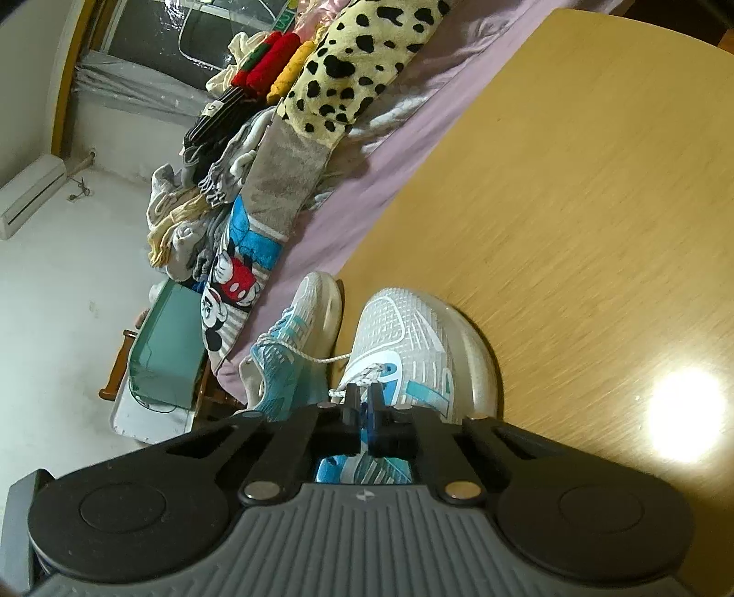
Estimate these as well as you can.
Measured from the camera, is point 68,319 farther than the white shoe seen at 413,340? Yes
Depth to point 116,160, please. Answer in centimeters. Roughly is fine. 211 cm
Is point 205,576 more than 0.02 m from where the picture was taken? Yes
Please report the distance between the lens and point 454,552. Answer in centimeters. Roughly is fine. 4 cm
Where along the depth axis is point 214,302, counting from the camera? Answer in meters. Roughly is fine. 0.70 m
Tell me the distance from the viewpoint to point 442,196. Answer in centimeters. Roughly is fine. 34 cm
